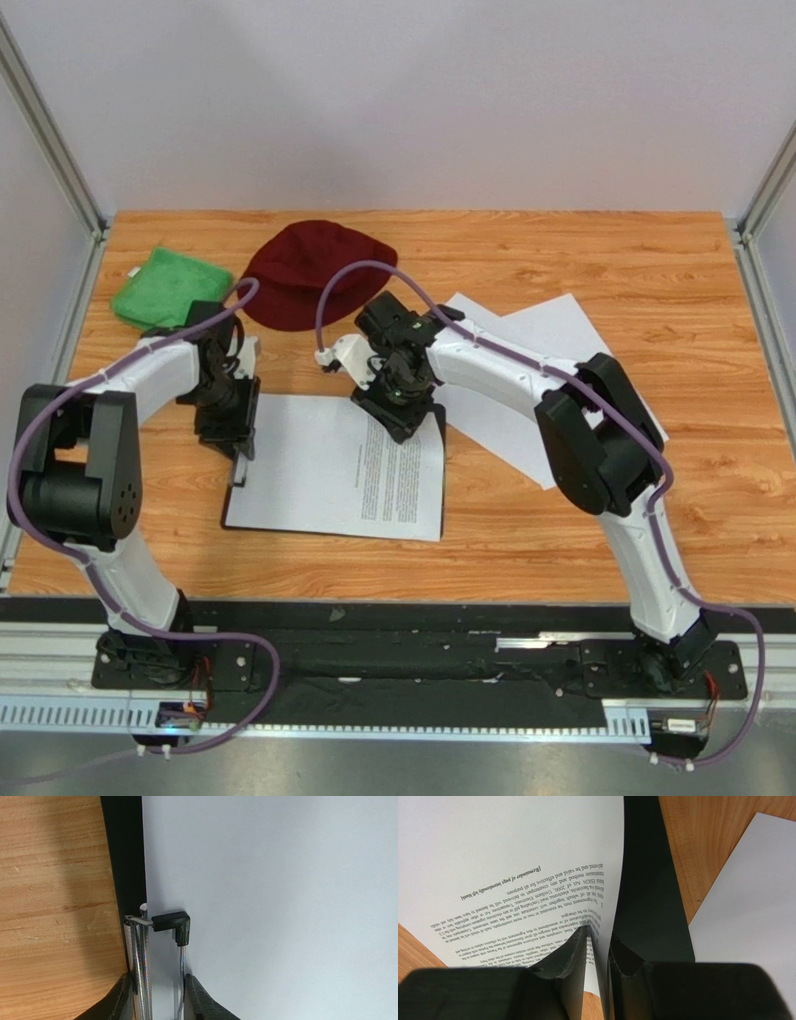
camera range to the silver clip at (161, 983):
15.3 centimeters
